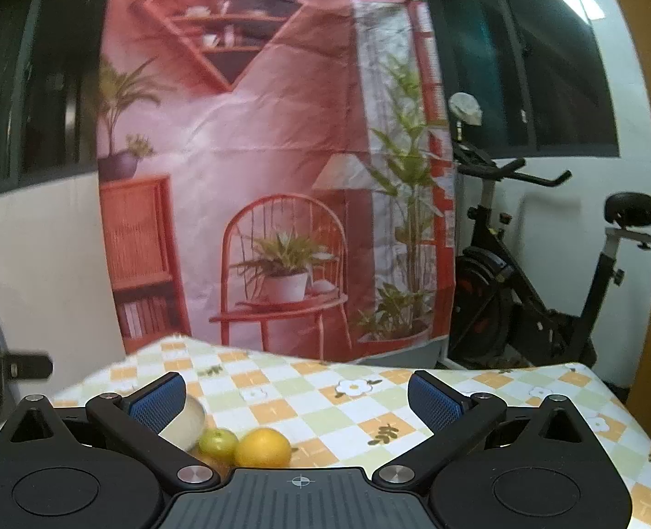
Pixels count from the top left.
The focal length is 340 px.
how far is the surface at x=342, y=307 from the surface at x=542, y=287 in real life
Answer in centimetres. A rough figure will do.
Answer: 93
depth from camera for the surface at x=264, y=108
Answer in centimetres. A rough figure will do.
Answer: 96
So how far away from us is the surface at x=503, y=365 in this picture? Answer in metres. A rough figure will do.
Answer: 1.32
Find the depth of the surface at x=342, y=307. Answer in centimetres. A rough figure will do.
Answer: 116
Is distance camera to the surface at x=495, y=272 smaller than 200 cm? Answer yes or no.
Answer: Yes.
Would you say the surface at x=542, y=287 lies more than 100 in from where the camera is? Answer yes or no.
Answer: No.
